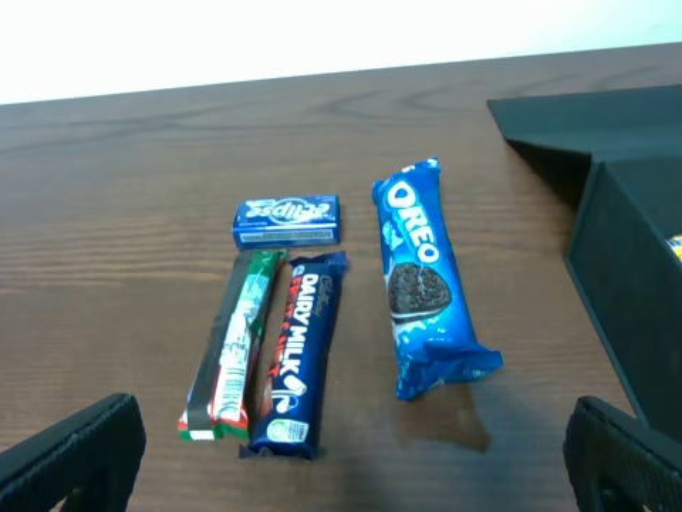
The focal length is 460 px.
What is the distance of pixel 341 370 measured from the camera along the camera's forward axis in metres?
0.268

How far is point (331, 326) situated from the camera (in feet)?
0.926

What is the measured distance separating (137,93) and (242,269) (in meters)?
0.416

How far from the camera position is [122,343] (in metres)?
0.299

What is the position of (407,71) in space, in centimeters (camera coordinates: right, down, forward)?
(8.0, -22.4, 55.9)

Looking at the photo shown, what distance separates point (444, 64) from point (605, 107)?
201mm

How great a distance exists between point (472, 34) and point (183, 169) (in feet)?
1.264

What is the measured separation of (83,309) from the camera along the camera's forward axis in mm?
324

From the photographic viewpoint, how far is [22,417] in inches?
10.48

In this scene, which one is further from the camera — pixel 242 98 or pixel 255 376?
pixel 242 98

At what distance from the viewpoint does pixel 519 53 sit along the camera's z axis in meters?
0.577

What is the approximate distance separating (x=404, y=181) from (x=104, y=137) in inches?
14.60

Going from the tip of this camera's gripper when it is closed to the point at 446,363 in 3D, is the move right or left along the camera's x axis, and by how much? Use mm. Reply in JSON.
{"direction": "right", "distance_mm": 52}

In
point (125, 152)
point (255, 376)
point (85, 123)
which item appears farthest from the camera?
point (85, 123)

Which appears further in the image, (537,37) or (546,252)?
(537,37)

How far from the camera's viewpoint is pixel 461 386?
252 millimetres

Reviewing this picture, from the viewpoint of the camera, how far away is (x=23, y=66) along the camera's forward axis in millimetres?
596

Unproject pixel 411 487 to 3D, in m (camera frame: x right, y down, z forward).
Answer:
(0.033, 0.109, 0.217)

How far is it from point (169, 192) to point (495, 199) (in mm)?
283

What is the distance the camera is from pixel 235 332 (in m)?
0.266

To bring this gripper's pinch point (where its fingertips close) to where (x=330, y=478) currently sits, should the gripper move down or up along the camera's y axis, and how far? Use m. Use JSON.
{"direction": "down", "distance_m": 0.075}

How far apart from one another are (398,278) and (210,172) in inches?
9.90

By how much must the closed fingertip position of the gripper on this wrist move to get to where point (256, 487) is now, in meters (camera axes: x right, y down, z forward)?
(-0.042, 0.079, 0.130)

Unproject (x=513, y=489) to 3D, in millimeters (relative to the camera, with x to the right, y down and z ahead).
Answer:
(80, 109, 211)

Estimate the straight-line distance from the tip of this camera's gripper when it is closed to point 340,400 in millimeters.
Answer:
165

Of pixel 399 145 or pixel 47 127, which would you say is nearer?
pixel 399 145

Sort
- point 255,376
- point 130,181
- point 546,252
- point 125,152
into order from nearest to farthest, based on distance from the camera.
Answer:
point 255,376 → point 546,252 → point 130,181 → point 125,152
